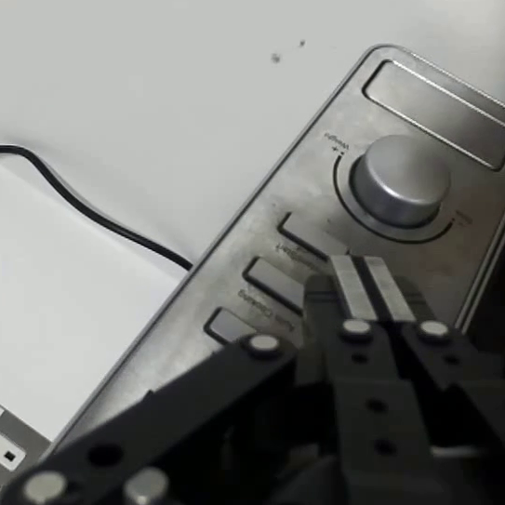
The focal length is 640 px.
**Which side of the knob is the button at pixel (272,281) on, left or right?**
left

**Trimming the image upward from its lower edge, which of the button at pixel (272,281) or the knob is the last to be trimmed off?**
the knob

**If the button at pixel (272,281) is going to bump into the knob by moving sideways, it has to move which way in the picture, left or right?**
right

